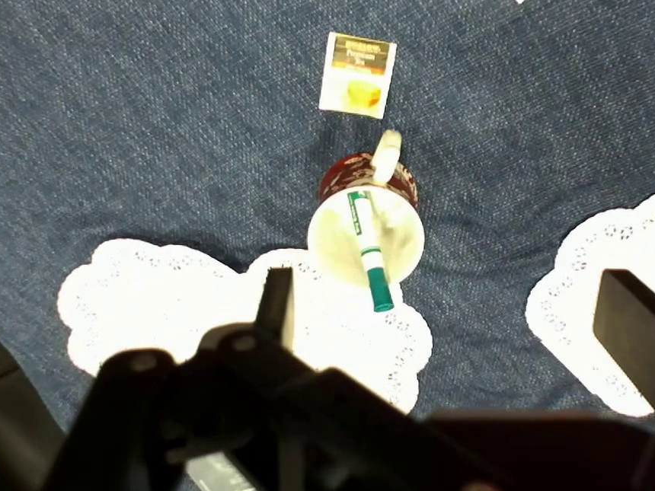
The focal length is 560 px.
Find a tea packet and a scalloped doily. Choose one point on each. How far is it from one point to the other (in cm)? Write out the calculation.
Tea packet: at (357, 74), depth ≈ 47.6 cm
Scalloped doily: at (372, 333), depth ≈ 58.6 cm
Gap in the image plane ≈ 24.2 cm
Depth gap = 58.6 − 47.6 = 11.0 cm
Distance = √(gap in the image plane² + depth gap²) = √(24.2² + 11.0²) = 26.6 cm
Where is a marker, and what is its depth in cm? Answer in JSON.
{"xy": [372, 247], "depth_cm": 46.8}
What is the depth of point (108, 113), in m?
0.503
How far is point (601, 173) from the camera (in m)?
0.506
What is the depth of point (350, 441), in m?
0.082
